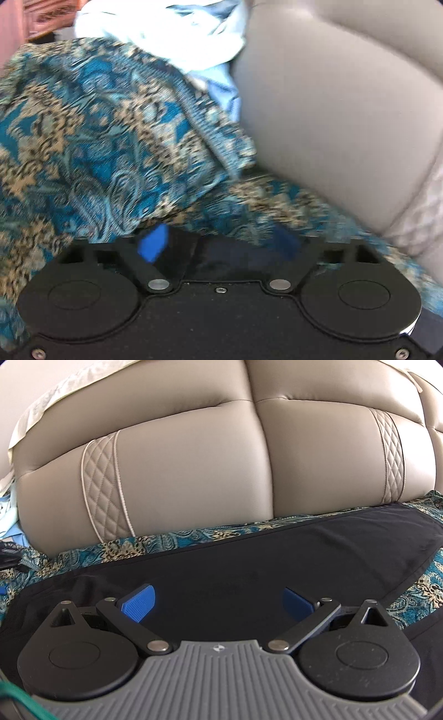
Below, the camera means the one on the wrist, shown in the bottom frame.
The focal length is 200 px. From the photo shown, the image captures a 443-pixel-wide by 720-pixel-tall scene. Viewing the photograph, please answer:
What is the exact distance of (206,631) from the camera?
0.641 ft

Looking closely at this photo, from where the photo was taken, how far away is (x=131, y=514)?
0.366 meters

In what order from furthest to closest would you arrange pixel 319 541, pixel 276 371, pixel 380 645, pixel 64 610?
pixel 276 371
pixel 319 541
pixel 64 610
pixel 380 645

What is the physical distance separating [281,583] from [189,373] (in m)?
0.416

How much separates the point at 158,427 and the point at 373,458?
46.3 cm

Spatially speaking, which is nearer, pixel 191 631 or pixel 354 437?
pixel 191 631

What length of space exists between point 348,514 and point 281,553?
0.203 meters

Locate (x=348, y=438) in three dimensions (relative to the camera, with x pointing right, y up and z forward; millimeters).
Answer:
(273, 206, 341)

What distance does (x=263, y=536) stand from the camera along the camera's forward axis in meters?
0.334

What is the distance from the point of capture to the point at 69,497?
347 mm

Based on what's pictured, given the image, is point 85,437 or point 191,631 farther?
point 85,437

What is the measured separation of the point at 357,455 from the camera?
1.144ft

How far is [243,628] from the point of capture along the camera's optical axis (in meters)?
0.193

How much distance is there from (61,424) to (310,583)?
1.889 feet

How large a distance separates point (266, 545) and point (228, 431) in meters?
0.219

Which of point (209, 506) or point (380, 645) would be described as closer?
point (380, 645)

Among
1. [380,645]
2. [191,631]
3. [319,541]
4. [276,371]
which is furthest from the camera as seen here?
[276,371]

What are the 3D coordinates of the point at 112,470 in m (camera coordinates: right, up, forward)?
(-0.202, 0.124, 0.337)

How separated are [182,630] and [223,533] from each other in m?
0.204

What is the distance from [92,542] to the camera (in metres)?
0.382

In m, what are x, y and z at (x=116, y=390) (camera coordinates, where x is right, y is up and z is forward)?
(-0.214, 0.300, 0.308)

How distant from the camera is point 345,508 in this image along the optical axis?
39.9cm

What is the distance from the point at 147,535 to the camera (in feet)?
1.262
